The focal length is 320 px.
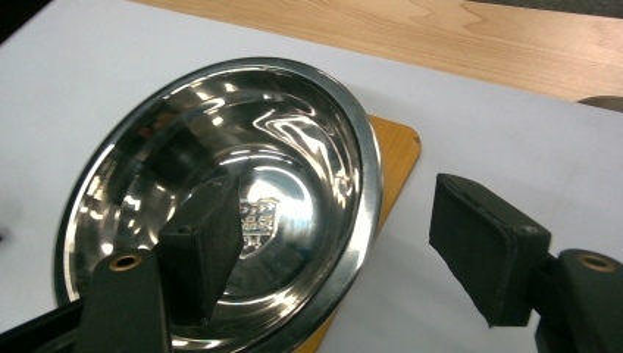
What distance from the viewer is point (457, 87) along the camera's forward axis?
0.575ft

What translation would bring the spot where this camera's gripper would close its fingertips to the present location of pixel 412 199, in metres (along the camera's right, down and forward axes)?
(0.039, 0.004, 0.040)

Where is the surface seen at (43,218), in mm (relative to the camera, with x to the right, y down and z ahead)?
(-179, 28, 212)

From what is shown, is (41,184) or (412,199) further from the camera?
(41,184)

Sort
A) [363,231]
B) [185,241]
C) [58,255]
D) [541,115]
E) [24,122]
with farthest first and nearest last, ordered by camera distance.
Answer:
1. [24,122]
2. [541,115]
3. [58,255]
4. [363,231]
5. [185,241]

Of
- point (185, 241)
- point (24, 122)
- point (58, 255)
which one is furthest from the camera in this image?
point (24, 122)

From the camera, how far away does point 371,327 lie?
0.432 ft

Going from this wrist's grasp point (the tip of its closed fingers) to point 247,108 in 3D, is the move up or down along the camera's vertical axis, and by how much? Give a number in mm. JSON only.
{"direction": "up", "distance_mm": 41}

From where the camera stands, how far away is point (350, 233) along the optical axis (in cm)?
10.1

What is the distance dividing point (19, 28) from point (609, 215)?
58.9 centimetres

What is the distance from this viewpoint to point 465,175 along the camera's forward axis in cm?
15.1

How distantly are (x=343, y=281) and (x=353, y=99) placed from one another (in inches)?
2.68

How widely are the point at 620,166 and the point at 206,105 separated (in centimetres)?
19.0

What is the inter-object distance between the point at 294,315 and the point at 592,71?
8.61 inches

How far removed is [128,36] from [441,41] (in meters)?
0.279

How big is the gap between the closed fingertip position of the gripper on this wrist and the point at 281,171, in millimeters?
59

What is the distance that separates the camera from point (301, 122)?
15.2 centimetres

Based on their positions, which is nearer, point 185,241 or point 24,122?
point 185,241

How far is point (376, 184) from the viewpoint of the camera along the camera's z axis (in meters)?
0.106

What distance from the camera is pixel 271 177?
0.167 metres

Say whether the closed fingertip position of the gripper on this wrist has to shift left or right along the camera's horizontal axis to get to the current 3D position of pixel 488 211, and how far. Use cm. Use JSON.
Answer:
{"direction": "right", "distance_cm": 3.2}

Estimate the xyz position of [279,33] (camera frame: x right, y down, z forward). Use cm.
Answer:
(-2.7, -12.7, 28.2)

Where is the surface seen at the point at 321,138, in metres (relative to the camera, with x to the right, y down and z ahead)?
(0.005, -0.017, 0.148)

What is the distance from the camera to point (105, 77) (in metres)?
0.277

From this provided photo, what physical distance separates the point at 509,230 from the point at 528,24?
0.713 feet

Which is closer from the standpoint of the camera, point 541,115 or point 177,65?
point 541,115

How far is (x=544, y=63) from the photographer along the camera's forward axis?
19.7cm
